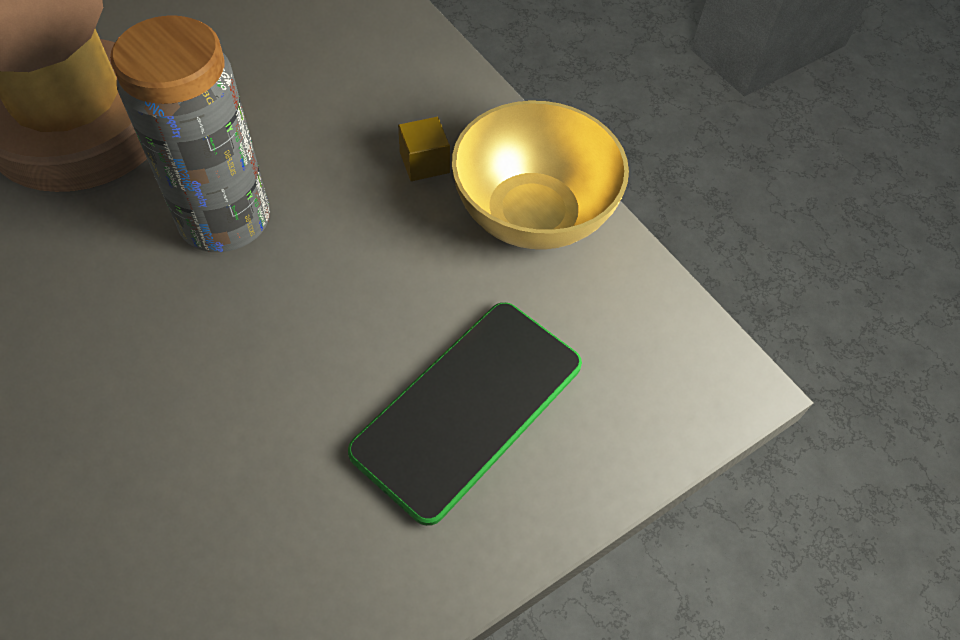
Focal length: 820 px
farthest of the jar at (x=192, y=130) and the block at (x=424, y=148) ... The block.
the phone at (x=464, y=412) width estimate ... 70 mm.
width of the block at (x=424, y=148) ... 34 mm.
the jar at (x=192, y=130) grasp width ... 62 mm.
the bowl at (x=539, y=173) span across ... 118 mm.
